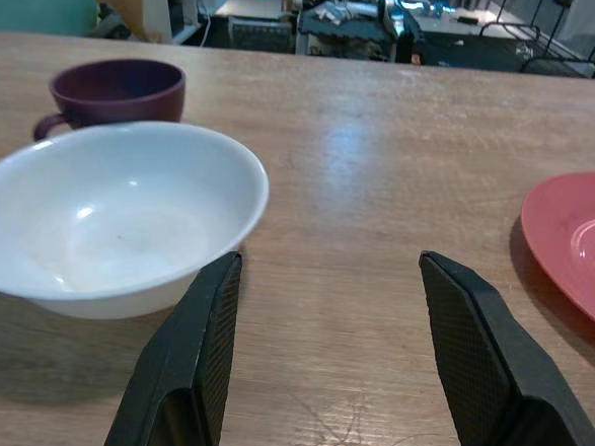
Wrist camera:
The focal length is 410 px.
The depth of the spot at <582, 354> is 7.6 inches.
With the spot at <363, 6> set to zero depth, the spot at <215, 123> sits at -50.3 inches.
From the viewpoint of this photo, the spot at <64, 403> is 6.1 inches away.
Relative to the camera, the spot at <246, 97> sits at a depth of 16.1 inches.
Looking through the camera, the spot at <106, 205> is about 9.5 inches away.
